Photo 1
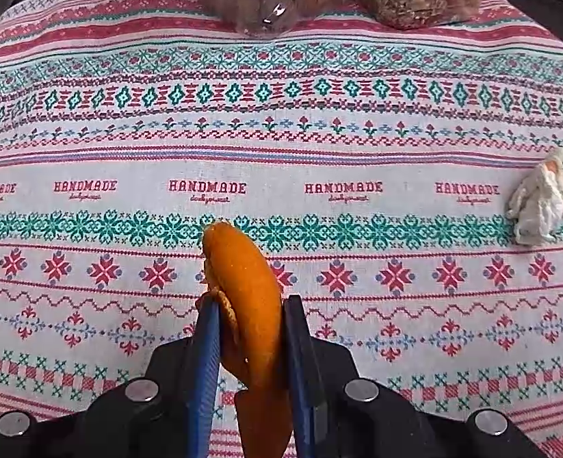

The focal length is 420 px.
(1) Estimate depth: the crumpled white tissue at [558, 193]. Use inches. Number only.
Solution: 7.4
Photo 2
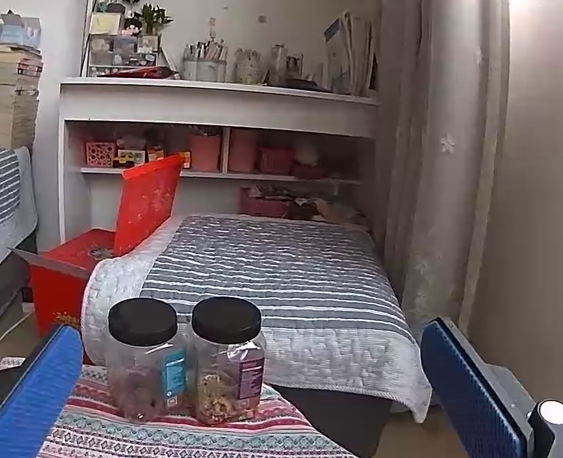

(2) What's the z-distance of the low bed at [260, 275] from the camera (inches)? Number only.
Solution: 30.4
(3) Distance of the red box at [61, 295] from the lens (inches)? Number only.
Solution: 36.4
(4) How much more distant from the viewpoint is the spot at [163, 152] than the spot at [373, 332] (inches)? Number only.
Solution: 28.2
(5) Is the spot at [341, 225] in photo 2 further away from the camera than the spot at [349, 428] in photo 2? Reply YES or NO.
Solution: YES
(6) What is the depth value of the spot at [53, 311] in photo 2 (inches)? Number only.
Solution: 37.3
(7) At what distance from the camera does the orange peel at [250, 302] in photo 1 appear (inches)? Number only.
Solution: 4.3
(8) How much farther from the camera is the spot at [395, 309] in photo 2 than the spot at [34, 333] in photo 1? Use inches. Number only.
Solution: 21.9
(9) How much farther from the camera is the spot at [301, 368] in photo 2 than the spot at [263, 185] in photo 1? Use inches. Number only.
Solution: 17.2
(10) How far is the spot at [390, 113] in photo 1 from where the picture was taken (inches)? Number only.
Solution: 9.3
